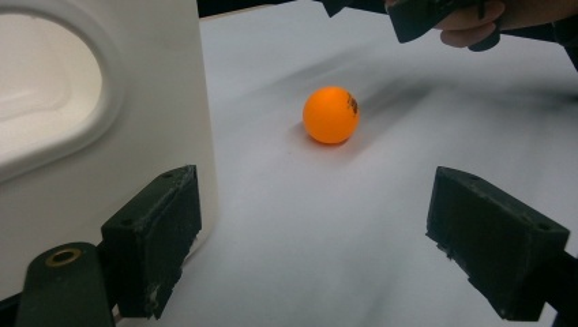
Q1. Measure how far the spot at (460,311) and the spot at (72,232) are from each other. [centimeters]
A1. About 15.4 centimeters

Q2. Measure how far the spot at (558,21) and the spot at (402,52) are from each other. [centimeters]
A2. About 17.6 centimeters

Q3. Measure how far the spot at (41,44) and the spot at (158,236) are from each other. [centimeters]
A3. About 26.7 centimeters

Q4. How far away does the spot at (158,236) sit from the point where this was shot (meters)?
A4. About 0.065 meters

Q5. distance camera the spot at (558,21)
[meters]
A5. About 0.228 meters

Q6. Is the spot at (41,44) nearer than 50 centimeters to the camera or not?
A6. Yep

